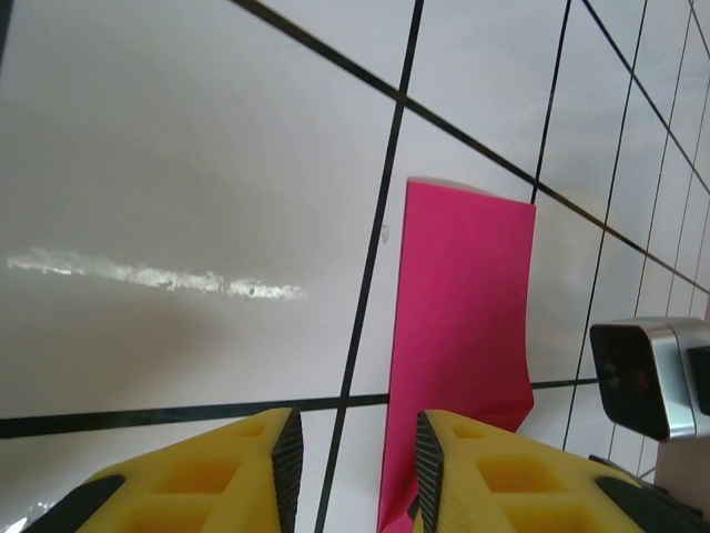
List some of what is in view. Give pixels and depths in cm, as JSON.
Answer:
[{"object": "worktop", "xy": [165, 133], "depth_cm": 9.5}]

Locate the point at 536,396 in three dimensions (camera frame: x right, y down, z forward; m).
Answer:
(0.100, 0.070, 0.239)

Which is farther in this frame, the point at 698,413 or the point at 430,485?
the point at 698,413

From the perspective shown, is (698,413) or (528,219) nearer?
(698,413)

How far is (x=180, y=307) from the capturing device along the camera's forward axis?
0.102 m

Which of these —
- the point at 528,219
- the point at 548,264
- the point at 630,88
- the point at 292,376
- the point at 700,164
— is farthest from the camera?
the point at 700,164

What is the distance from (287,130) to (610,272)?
264 mm

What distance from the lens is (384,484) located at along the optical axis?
0.523 feet

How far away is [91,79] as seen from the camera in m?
0.085

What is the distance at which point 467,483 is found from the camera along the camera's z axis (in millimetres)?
63

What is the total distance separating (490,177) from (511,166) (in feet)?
0.057

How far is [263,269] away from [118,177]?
1.60 inches

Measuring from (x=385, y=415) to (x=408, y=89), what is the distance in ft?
0.368

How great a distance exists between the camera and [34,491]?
87 millimetres

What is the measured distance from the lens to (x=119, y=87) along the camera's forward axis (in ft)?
0.290

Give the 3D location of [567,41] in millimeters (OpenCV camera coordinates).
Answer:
(106, -112, 214)

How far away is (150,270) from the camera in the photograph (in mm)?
97

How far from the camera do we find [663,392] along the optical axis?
0.151m
